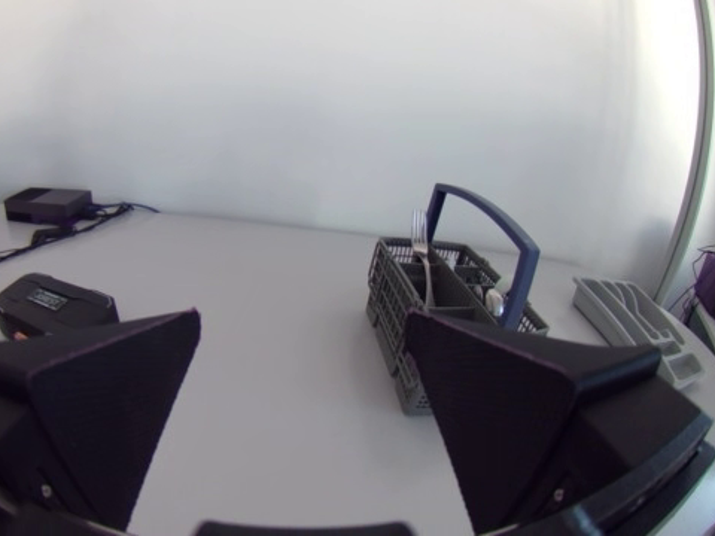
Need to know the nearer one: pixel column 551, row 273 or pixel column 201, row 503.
pixel column 201, row 503
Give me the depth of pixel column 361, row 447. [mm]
302
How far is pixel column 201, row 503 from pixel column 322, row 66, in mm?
744
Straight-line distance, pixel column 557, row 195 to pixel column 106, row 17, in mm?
1261
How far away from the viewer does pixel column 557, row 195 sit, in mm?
820
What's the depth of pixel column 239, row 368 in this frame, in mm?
361
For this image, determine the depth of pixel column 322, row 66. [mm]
613
